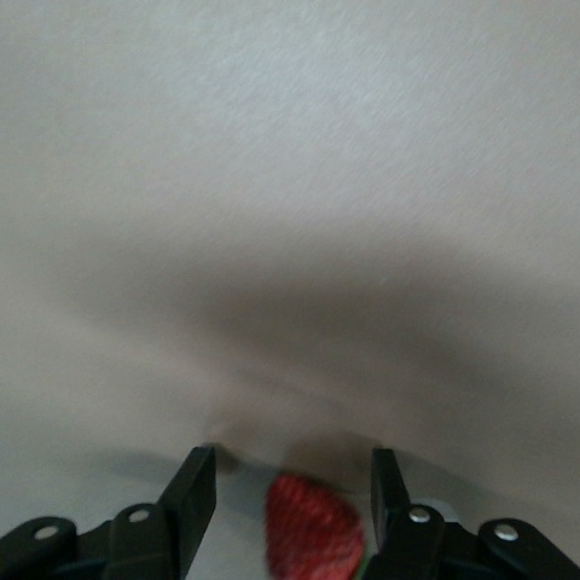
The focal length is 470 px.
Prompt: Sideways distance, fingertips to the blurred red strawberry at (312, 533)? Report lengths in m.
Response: 0.008 to the right

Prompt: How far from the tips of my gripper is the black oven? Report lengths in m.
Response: not in frame

